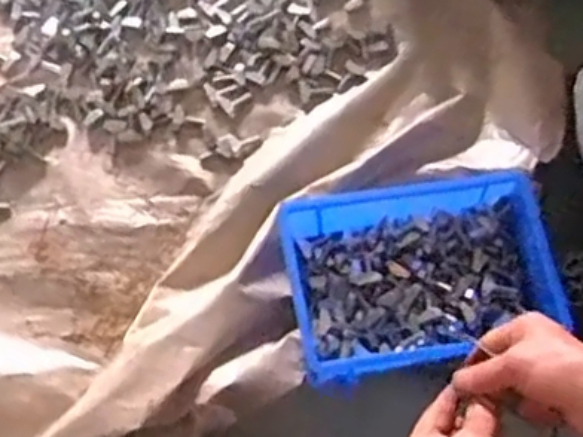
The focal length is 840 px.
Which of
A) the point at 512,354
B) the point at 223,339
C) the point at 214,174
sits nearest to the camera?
the point at 512,354

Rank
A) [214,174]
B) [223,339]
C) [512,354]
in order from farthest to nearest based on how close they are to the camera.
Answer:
[214,174] > [223,339] > [512,354]

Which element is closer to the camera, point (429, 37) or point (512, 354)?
point (512, 354)

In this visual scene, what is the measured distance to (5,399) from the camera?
0.852 metres

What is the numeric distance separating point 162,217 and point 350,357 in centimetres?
26.0

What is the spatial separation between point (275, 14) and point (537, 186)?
36.4 centimetres

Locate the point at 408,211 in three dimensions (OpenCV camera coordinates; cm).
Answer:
(12.0, -0.7, 86.2)

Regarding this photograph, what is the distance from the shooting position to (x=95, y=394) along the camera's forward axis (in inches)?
30.61

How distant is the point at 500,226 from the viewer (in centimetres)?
85.3

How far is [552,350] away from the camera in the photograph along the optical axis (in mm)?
540

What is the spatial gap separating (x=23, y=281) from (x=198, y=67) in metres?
0.300

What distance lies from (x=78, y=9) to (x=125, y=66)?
0.098 meters

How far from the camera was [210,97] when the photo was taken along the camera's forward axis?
3.098ft

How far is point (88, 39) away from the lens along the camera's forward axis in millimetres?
973

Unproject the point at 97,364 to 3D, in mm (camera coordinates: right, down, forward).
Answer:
(-196, 148, 863)

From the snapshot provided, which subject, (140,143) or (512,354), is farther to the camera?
(140,143)

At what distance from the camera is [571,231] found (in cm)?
80.8

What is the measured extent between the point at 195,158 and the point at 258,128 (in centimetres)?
7.7

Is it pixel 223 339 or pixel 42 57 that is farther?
pixel 42 57

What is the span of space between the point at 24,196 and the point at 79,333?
0.168m

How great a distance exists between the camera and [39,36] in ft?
3.243

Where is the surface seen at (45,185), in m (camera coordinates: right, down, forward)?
(-0.267, -0.036, 0.928)

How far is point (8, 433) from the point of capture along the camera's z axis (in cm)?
84.9
